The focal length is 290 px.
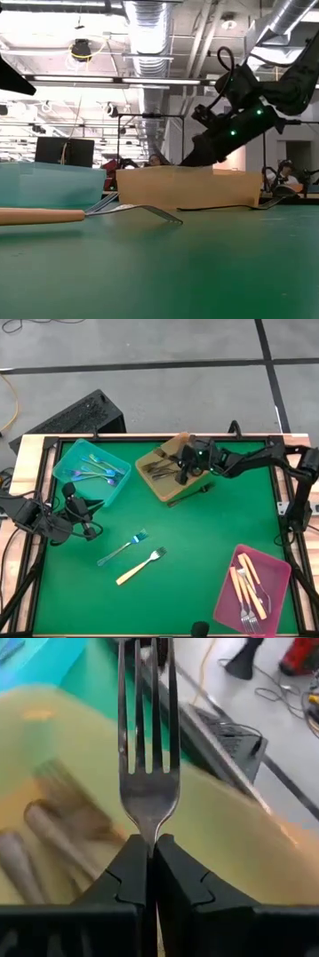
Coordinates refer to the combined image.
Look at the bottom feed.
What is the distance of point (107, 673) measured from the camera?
36.1 centimetres

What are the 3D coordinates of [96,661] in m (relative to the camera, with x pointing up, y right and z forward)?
(0.176, -0.082, 0.366)

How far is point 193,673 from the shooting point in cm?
242.7

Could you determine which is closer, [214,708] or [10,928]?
[10,928]

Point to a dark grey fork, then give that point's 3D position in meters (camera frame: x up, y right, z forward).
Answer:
[149,791], at (0.002, -0.004, 0.105)

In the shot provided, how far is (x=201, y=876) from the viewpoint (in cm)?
7.4

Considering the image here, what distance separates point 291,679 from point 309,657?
21.0 cm

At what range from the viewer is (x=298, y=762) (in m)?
1.937

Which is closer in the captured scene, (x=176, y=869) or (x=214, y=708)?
(x=176, y=869)

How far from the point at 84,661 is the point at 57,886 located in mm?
293

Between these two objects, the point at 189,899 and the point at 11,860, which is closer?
the point at 189,899

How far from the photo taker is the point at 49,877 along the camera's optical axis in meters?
0.177

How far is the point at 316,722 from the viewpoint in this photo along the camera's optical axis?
2.355 m

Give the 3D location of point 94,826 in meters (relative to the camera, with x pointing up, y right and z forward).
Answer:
(-0.021, -0.048, 0.207)

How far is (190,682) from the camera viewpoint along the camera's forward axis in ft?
7.555

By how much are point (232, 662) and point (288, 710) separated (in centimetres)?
60.8

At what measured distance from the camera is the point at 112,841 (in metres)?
0.206
